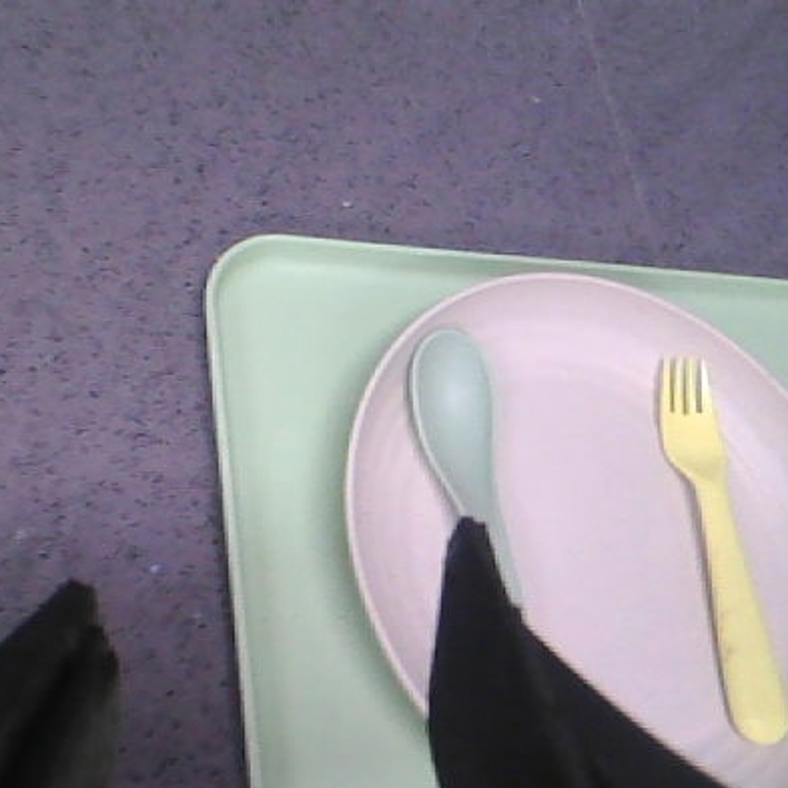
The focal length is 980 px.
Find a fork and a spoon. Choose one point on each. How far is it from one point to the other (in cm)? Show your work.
Fork: at (688, 420), depth: about 42.2 cm
Spoon: at (452, 400), depth: about 38.9 cm
Offset in the image plane: about 10.6 cm
Depth offset = 42.2 - 38.9 = 3.3 cm
Straight-line distance = sqrt(offset in the image plane^2 + depth offset^2) = sqrt(10.6^2 + 3.3^2) = 11.1 cm
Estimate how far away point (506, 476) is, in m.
0.39
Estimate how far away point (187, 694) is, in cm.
32.3
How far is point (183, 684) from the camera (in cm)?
32.4
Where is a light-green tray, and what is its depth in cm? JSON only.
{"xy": [305, 311], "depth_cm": 39.2}
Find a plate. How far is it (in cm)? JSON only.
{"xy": [600, 512], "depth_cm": 39.8}
